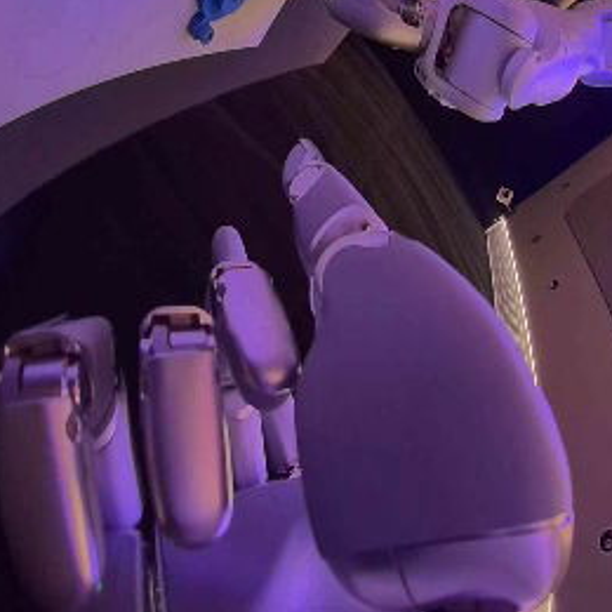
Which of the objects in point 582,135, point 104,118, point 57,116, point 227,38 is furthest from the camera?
point 582,135

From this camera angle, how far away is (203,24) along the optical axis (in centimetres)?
23.8

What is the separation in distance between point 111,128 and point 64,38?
13.4cm

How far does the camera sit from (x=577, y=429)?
3.548 feet

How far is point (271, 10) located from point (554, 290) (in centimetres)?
206.3

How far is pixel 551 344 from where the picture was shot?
1.436m

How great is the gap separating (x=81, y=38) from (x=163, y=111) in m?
0.184

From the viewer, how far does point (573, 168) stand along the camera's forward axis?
6.658ft

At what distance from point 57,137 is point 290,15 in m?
0.352

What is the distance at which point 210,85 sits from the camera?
379 millimetres

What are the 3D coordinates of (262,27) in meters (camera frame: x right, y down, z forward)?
(-0.059, -0.294, 0.353)

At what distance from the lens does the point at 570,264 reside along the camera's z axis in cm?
160.6

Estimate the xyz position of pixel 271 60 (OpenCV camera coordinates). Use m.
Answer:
(-0.060, -0.335, 0.475)

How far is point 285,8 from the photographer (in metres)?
0.365

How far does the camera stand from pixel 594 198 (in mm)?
1688

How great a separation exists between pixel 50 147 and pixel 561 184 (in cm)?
308.3

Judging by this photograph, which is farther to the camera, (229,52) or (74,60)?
(229,52)

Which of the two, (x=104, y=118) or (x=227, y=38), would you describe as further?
(x=227, y=38)

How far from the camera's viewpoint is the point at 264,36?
0.388m

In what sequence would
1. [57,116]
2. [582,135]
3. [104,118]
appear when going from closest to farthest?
1. [57,116]
2. [104,118]
3. [582,135]

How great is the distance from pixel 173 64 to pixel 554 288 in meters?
2.180

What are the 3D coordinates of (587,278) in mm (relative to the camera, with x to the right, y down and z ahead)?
(1687, -115, 1449)

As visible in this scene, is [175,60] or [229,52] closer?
[175,60]
